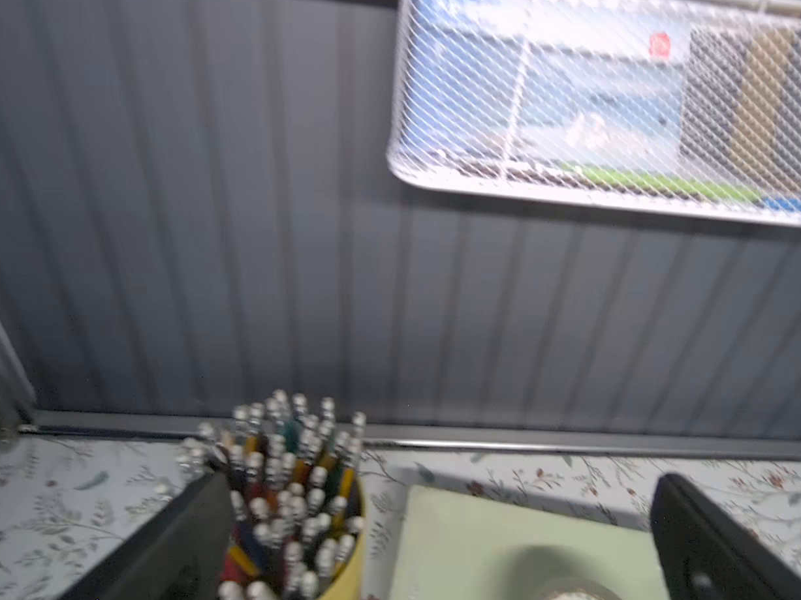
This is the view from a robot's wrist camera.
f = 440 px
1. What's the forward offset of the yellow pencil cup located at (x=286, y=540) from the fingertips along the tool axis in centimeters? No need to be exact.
9cm
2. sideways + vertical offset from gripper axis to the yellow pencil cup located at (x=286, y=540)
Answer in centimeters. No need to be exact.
9cm left, 17cm down
